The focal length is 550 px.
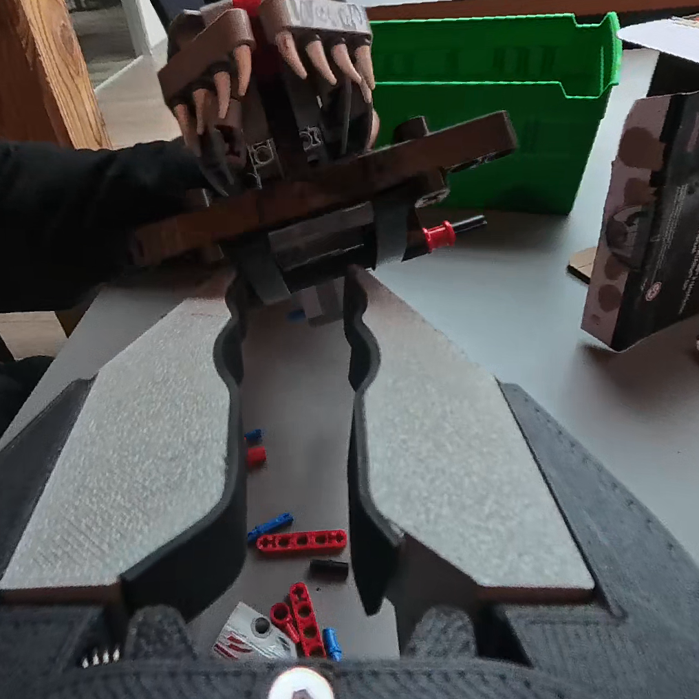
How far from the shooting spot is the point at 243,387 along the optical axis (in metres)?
0.322

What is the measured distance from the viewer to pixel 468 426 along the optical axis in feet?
0.291

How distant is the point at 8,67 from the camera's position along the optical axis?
859 millimetres

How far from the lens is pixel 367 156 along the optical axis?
123 millimetres

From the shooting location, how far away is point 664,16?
30.23 inches

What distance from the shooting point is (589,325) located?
13.13 inches

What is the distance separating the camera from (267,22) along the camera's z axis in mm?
118

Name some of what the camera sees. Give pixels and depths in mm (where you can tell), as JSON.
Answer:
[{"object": "white striped panel", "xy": [250, 639], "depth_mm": 204}, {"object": "red beam", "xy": [299, 539], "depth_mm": 245}, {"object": "green bin", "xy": [489, 106]}]

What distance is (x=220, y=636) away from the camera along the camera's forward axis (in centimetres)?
20.3
